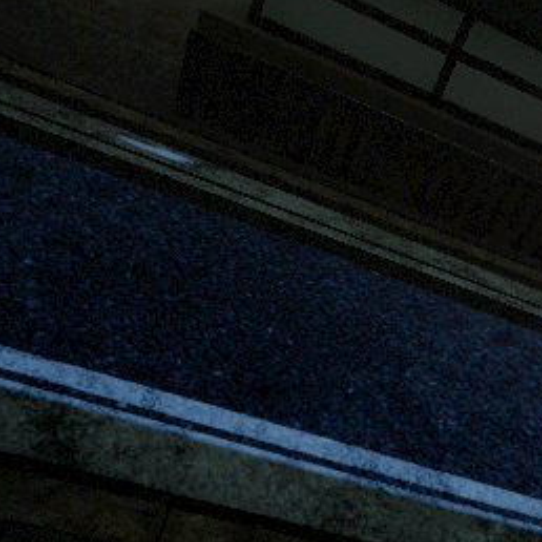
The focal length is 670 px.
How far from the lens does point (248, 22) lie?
740 cm

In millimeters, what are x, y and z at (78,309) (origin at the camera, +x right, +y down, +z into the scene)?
(-1132, 279, 4417)

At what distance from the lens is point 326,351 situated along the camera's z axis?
4820 millimetres

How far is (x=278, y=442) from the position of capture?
387cm

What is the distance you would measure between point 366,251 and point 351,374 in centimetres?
205

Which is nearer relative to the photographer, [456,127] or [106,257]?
[106,257]

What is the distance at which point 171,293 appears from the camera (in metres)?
4.87

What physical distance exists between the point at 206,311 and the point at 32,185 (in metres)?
1.67

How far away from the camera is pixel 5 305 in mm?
4255

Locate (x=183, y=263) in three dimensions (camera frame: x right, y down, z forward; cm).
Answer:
(-61, -1, 525)

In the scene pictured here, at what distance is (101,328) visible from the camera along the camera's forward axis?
14.2 feet

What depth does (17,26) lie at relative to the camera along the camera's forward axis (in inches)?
319

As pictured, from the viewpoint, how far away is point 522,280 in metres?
7.22

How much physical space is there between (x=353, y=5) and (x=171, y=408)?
4871mm

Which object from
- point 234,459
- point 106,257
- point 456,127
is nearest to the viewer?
point 234,459

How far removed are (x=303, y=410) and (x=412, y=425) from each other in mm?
785

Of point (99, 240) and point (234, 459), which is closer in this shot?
point (234, 459)

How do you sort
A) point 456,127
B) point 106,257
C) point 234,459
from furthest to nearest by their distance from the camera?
point 456,127 > point 106,257 > point 234,459

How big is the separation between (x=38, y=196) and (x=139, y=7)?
5780 millimetres

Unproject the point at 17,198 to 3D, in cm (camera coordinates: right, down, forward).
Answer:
(-170, -43, 531)

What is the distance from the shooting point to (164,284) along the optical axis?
4.94 metres

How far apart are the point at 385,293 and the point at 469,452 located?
1915 millimetres
